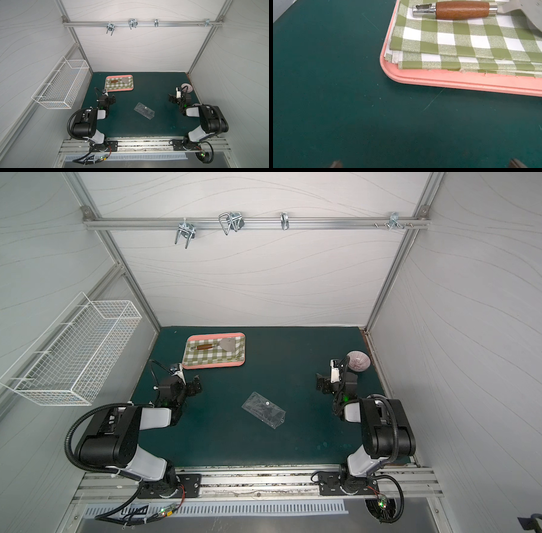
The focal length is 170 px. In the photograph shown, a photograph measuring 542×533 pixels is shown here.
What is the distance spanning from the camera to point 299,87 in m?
0.201

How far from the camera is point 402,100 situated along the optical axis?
18.2 centimetres

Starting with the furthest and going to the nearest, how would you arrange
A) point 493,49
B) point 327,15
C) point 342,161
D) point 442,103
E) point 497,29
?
1. point 327,15
2. point 497,29
3. point 493,49
4. point 442,103
5. point 342,161

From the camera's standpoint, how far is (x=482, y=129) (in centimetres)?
16.2

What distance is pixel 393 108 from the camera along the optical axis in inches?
7.05

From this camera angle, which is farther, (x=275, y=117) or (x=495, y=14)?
(x=495, y=14)

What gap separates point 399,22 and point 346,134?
15.3 centimetres

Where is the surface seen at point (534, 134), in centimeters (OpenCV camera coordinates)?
(12.9, 4.8, 15.6)

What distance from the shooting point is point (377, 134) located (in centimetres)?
16.6

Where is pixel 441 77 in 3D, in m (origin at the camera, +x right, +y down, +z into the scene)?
(0.041, -0.007, 0.193)

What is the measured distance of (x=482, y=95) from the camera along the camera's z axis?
0.181 metres

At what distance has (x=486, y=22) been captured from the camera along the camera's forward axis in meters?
0.235

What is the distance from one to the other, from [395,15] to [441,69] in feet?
0.361

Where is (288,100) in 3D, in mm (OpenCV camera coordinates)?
(-126, 17, 192)

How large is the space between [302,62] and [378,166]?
156 mm

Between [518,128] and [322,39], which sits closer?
[518,128]

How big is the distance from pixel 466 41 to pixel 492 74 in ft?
0.183

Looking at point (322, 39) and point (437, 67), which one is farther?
point (322, 39)

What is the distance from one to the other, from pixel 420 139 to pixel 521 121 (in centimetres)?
10.7

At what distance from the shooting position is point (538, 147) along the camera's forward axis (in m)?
0.149

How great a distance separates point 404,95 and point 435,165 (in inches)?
2.89

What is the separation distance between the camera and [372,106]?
18.1 cm

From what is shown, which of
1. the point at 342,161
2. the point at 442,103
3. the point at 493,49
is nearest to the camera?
the point at 342,161
